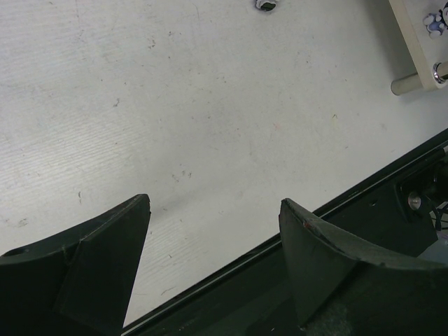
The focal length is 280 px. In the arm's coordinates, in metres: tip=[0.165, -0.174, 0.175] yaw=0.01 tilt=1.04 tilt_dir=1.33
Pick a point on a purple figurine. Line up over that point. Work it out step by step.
Purple figurine: pixel (436, 21)
Going straight down, the gripper lands at: (162, 201)
Gap right in the picture ≈ 0.354 m
Gap up in the picture ≈ 0.248 m
Picture right, in the arm's axes = (cos(yaw), sin(yaw)) = (cos(0.01), sin(0.01)) = (1.000, 0.010)
Picture up, in the arm's axes = (-sin(yaw), cos(yaw)) = (-0.010, 1.000)
Move = gap right × picture right + gap up × picture up = 0.354 × (1.000, 0.010) + 0.248 × (-0.010, 1.000) = (0.352, 0.252) m
New position = tip + move = (0.165, -0.174) + (0.352, 0.252) = (0.517, 0.078) m
Length of the move = √(0.352² + 0.252²) = 0.433 m
Lined up already (within 0.02 m)? 0.433 ≥ 0.02, so no
